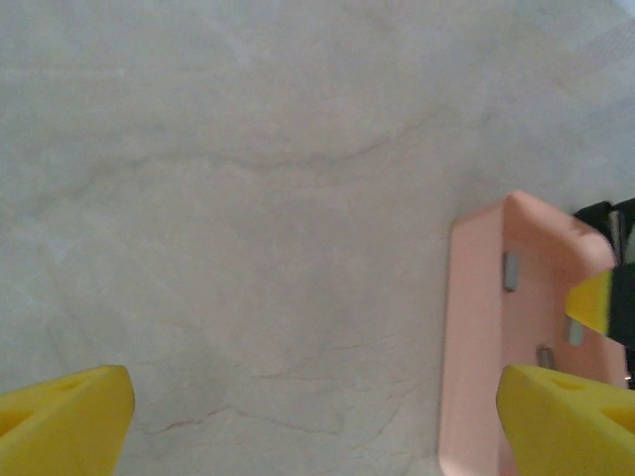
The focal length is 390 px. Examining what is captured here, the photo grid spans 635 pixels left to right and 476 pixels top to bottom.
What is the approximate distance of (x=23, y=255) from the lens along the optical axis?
147mm

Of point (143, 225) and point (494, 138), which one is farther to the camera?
point (494, 138)

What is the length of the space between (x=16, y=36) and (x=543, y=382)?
8.65 inches

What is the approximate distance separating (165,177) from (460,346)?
0.611 ft

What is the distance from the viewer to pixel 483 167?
0.986ft

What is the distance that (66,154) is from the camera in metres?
0.161

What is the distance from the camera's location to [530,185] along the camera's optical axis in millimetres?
327

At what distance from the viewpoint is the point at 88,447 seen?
0.077m

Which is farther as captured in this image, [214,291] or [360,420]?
[360,420]

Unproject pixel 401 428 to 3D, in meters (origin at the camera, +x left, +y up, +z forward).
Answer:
(-0.050, -0.105, 0.215)

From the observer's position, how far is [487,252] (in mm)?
226

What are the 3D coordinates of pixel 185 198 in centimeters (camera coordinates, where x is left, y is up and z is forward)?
(5.9, 1.9, 18.1)

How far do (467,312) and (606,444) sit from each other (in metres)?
0.175

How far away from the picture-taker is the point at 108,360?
15.4 cm

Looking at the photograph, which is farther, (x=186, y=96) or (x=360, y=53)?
(x=360, y=53)

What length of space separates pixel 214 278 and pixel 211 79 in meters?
0.103

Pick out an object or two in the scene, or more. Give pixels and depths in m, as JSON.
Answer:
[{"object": "salmon tray", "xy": [474, 336], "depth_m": 0.218}]

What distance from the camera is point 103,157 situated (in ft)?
0.550
